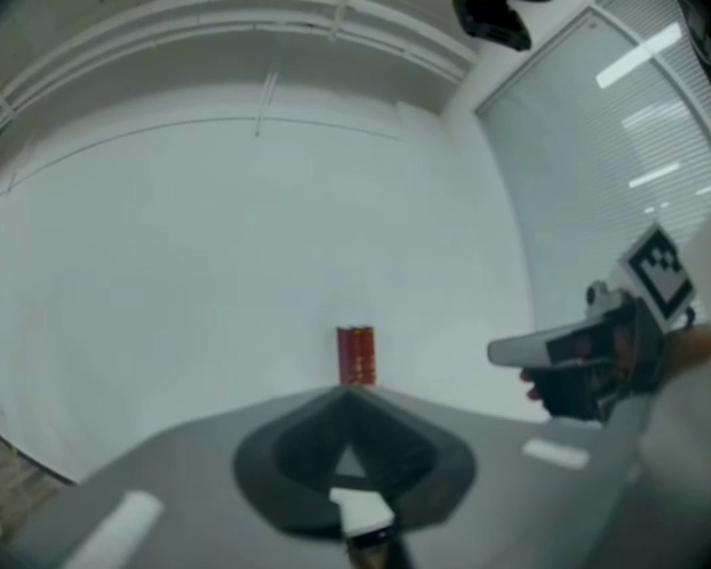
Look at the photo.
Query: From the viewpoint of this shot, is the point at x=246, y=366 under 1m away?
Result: yes
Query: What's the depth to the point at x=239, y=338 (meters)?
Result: 0.682m
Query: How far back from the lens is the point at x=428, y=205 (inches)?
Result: 41.9in
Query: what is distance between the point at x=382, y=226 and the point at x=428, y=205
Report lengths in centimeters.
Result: 35.2cm
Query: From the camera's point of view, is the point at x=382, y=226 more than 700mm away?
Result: yes
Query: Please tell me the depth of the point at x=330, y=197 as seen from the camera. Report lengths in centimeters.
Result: 88.6cm
